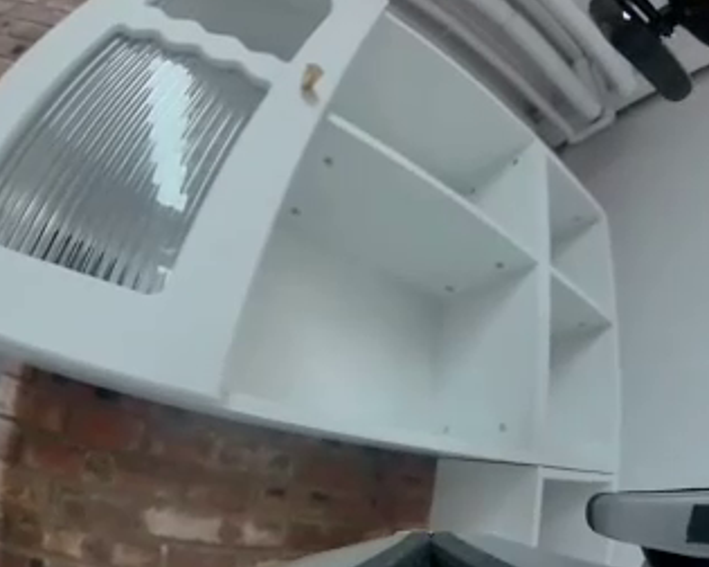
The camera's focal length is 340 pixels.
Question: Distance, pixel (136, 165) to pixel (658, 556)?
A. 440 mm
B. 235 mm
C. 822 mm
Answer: A

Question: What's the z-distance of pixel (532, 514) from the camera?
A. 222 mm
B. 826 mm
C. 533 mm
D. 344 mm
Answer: D

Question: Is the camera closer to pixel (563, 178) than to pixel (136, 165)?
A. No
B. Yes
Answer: A

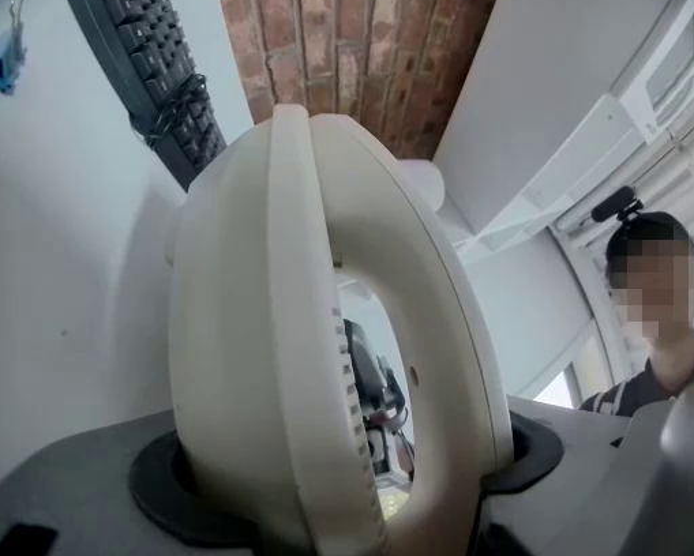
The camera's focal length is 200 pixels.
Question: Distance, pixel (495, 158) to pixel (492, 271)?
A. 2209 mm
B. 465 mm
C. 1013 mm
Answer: C

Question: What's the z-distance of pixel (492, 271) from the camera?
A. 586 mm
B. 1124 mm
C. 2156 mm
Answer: B

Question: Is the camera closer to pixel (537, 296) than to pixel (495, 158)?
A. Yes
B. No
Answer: B

